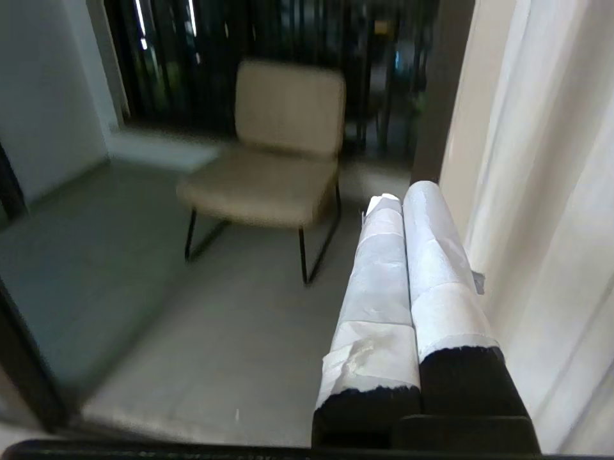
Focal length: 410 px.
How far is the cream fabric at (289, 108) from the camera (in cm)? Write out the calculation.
Actual size ≈ 50.8 cm
Edges: (236, 102), (343, 115)
Size in the image = sqrt((343 - 236)^2 + (115 - 102)^2) = 108 px
Distance from the camera = focal length * actual size / size in the image = 410 * 50.8 / 108 = 192.9 cm
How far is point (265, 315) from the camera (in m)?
1.598
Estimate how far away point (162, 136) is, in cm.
228.1
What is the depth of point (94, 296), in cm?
162.5
